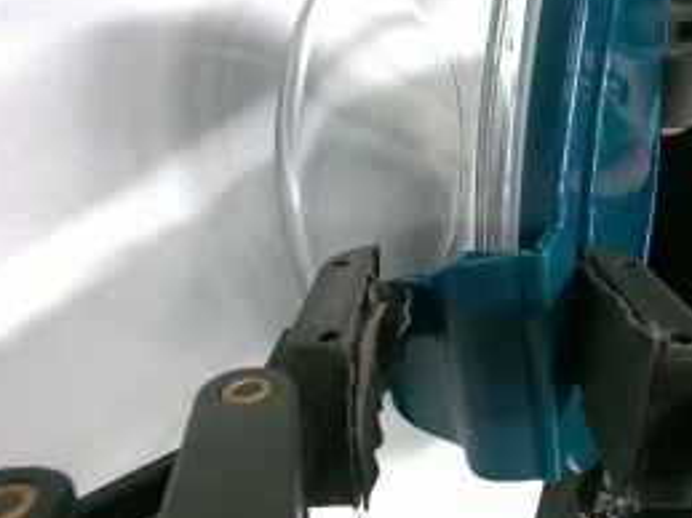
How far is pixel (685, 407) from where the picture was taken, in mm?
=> 68
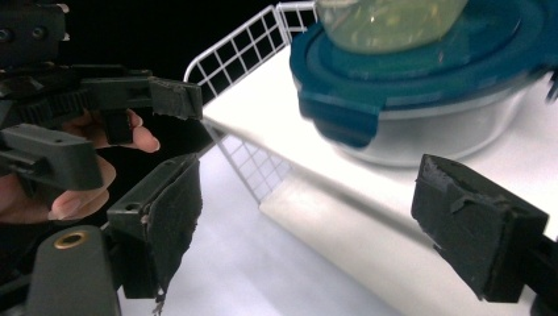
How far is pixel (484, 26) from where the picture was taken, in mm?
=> 148
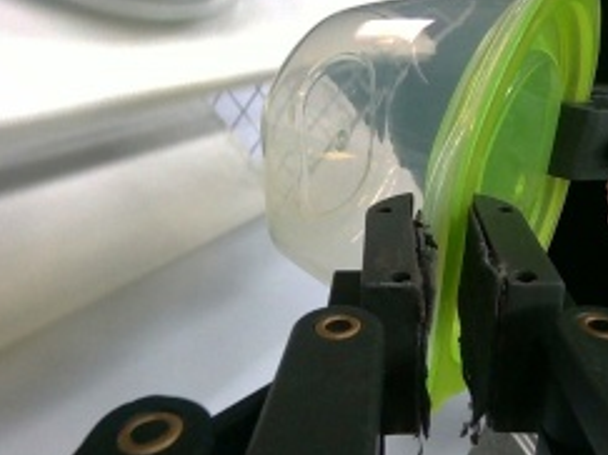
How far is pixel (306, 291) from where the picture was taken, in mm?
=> 424
